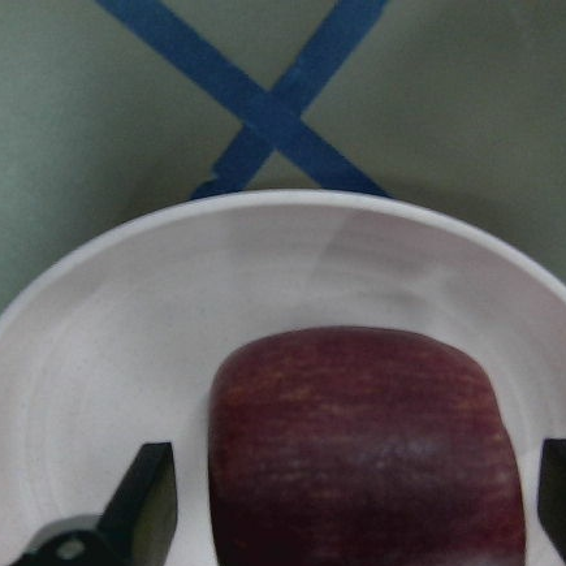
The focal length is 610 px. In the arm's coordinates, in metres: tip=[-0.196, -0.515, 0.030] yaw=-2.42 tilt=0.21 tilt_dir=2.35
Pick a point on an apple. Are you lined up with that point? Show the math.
Apple: pixel (366, 480)
Where the gripper would land: (355, 457)
Offset right in the picture: about -0.001 m
Offset up in the picture: about 0.023 m (as if seen from straight overhead; perspective puts the point's pixel below the landing spot)
Picture right, in the arm's axes = (cos(yaw), sin(yaw)) = (cos(-2.42), sin(-2.42)) = (-0.751, -0.661)
Picture up, in the arm's axes = (-sin(yaw), cos(yaw)) = (0.661, -0.751)
Move = offset right * picture right + offset up * picture up = -0.001 * (-0.751, -0.661) + 0.023 * (0.661, -0.751) = (0.016, -0.017) m
Goal = tip + move = (-0.196, -0.515) + (0.016, -0.017) = (-0.180, -0.532) m
Distance to move = sqrt(0.016^2 + (-0.017)^2) = 0.023 m
Lined up (within 0.02 m)? 0.023 >= 0.02, so no
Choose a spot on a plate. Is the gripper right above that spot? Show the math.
Plate: pixel (96, 367)
Where the gripper would land: (355, 457)
Offset right in the picture: about -0.074 m
Offset up in the picture: about 0.014 m
Picture right, in the arm's axes = (cos(yaw), sin(yaw)) = (cos(-2.42), sin(-2.42)) = (-0.751, -0.661)
Picture up, in the arm's axes = (-sin(yaw), cos(yaw)) = (0.661, -0.751)
Move = offset right * picture right + offset up * picture up = -0.074 * (-0.751, -0.661) + 0.014 * (0.661, -0.751) = (0.065, 0.038) m
Goal = tip + move = (-0.196, -0.515) + (0.065, 0.038) = (-0.131, -0.477) m
Distance to move = sqrt(0.065^2 + 0.038^2) = 0.075 m
Lined up (within 0.02 m)? 0.075 >= 0.02, so no
